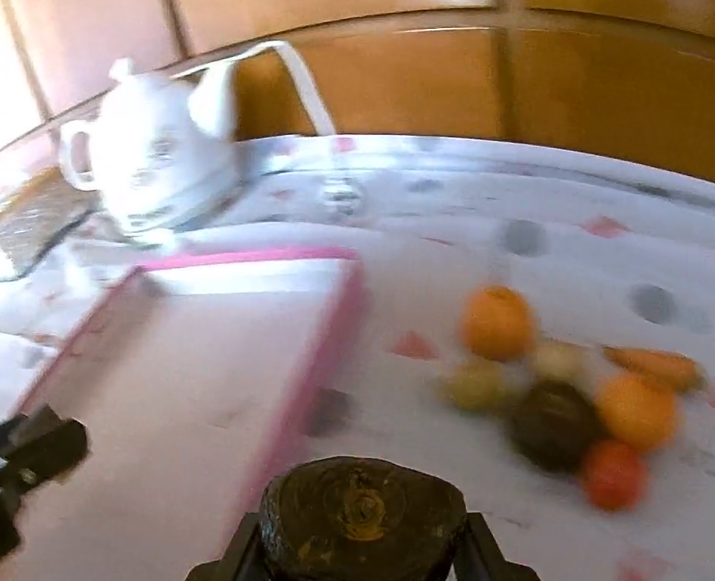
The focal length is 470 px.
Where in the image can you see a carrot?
[656,366]

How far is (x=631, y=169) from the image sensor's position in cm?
36.6

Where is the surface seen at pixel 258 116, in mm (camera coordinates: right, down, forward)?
(-116, -214, 528)

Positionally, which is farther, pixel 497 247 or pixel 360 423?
pixel 497 247

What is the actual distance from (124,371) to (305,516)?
9.05 inches

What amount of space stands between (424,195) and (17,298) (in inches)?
18.81

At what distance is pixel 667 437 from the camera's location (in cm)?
15.9

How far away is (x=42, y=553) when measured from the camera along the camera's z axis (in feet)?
0.562

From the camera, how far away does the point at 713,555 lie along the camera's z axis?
5.02 inches

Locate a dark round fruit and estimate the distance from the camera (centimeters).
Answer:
(361, 544), 8.9 centimeters

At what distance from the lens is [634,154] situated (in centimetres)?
37.3

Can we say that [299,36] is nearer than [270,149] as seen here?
Yes

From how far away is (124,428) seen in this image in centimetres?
23.3

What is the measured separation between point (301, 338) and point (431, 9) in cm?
33.7

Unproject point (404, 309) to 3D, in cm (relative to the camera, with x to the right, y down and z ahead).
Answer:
(2.8, 1.1, 27.7)

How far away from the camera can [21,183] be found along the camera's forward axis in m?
0.534

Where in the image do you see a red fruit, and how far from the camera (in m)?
(616, 474), 0.152 m

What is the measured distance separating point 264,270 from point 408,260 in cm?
9.5

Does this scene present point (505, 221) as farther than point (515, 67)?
No

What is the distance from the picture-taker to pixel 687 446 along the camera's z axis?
0.173 metres
